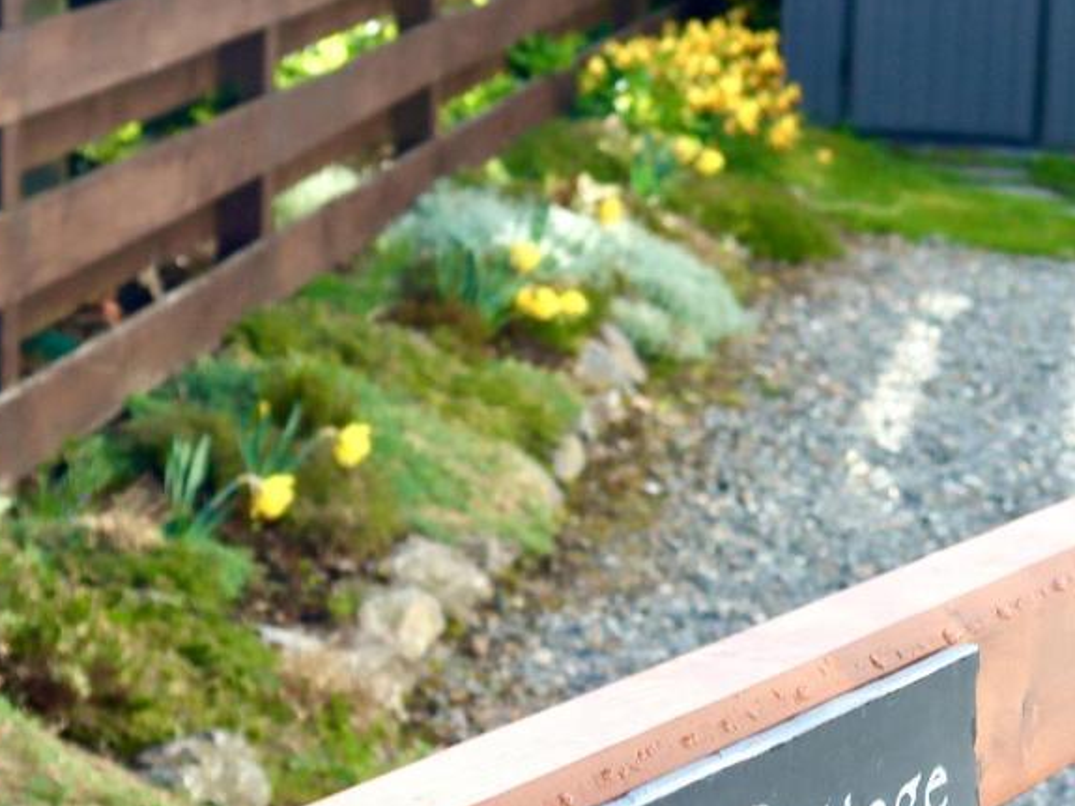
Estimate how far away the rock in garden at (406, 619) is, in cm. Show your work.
Edge pixels: (353, 624), (446, 624)
True span ≈ 17.2 cm
Span in the image = 446 - 353 = 93 px
Focal length ≈ 2930 px
Depth = focal length · true span / span in the image = 2930 · 17.2 / 93 = 541.9 cm
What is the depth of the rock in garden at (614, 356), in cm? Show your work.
Edge pixels: (571, 368), (647, 368)
True span ≈ 19.1 cm
Span in the image = 647 - 571 = 76 px
Depth = focal length · true span / span in the image = 2930 · 19.1 / 76 = 736.4 cm
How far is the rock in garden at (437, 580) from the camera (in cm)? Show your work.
Edge pixels: (394, 549), (487, 601)
True span ≈ 20.8 cm
Span in the image = √((487 - 394)² + (601 - 549)²) = 107 px
Depth = focal length · true span / span in the image = 2930 · 20.8 / 107 = 569.6 cm
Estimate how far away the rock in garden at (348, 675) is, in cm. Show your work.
Edge pixels: (259, 632), (417, 680)
True span ≈ 28.6 cm
Span in the image = √((417 - 259)² + (680 - 632)²) = 165 px
Depth = focal length · true span / span in the image = 2930 · 28.6 / 165 = 507.9 cm
